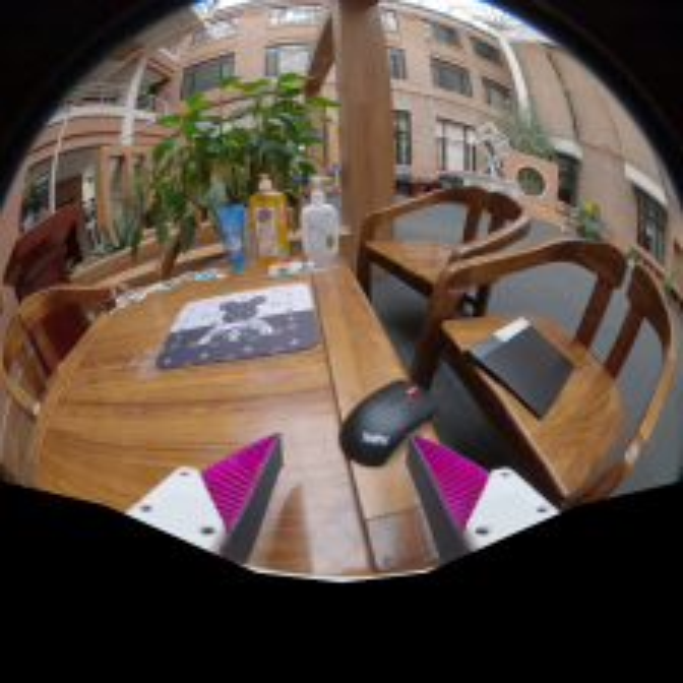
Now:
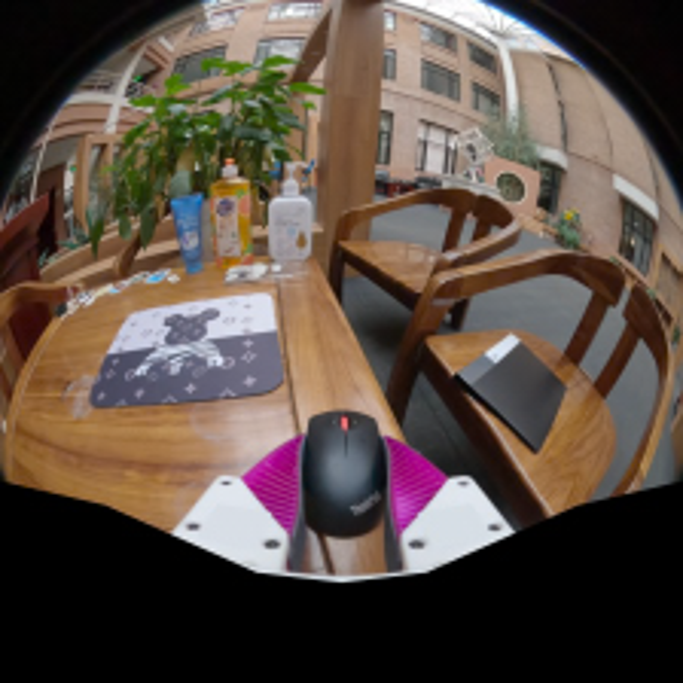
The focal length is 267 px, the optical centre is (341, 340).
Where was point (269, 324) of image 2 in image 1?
[307, 305]
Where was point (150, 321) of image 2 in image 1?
[207, 307]
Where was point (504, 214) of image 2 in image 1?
[514, 208]
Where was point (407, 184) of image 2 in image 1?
[430, 183]
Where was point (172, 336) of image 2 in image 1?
[228, 317]
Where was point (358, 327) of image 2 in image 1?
[385, 320]
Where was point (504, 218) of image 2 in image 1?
[514, 212]
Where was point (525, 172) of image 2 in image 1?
[544, 165]
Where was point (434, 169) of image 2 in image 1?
[455, 166]
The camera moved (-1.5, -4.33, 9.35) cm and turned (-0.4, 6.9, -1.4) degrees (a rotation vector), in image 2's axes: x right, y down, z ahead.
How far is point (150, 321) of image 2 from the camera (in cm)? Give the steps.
Same point in image 1: (207, 307)
Lens distortion: too large to triangulate
Depth ~ 32.5 cm
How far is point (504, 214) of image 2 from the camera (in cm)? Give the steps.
Same point in image 1: (514, 208)
Lens distortion: too large to triangulate
Depth ~ 89.3 cm
